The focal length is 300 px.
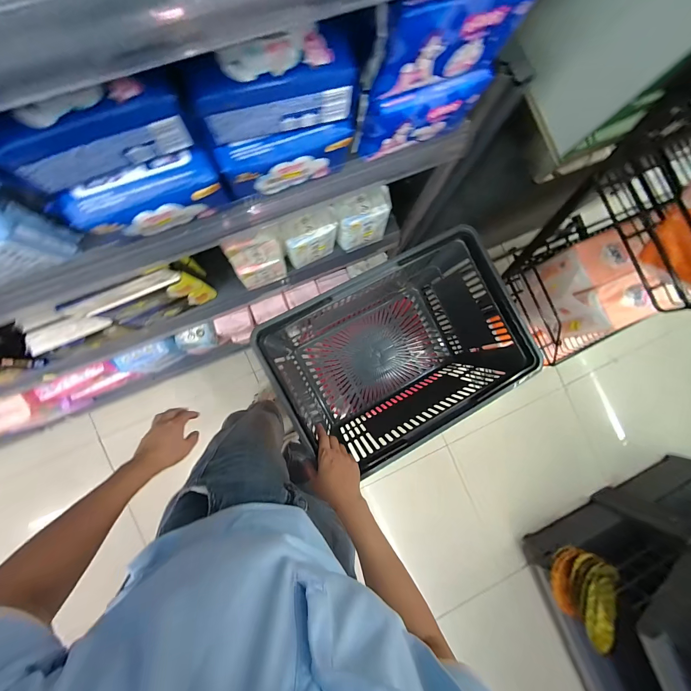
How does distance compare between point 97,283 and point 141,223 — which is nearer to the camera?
point 141,223

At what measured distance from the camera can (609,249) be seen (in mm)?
551

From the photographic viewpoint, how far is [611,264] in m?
0.550

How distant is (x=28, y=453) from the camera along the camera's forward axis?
3.725ft

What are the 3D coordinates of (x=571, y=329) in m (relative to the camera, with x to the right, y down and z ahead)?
(0.457, -0.033, 0.609)

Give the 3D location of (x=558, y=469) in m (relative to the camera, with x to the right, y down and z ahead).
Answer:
(0.822, 0.479, 1.165)

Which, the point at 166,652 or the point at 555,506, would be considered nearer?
the point at 166,652

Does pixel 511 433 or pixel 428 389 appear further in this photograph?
pixel 511 433

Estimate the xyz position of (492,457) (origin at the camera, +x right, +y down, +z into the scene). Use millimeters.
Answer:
(609, 467, 1251)

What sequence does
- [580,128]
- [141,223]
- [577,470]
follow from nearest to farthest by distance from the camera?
[141,223] < [580,128] < [577,470]

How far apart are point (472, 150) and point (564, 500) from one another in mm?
1269

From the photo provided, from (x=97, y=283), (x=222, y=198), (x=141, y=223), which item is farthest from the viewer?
(x=97, y=283)

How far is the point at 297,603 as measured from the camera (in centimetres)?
22.0

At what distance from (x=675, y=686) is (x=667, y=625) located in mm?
127

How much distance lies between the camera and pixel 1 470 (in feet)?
3.565

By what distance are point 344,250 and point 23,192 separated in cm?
53.0

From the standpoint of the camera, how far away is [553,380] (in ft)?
4.103

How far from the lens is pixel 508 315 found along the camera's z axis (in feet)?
1.892

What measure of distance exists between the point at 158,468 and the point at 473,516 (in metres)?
1.265

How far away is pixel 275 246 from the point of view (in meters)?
0.581

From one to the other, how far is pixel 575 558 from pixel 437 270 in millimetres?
1020

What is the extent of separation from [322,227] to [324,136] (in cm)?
29.9

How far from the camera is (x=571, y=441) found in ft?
3.731
